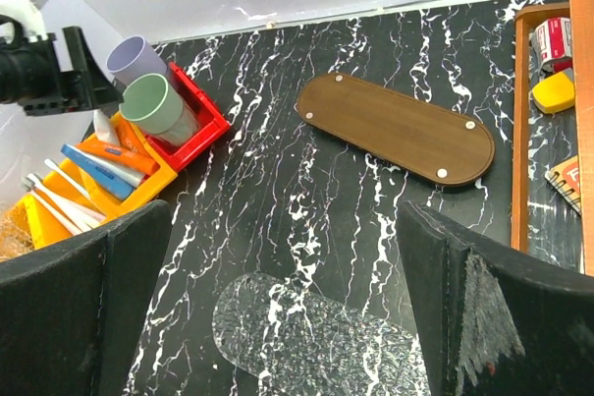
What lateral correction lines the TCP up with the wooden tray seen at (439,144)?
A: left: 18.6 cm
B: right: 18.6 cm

B

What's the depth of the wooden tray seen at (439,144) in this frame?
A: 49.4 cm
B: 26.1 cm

A

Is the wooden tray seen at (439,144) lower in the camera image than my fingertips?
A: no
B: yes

A

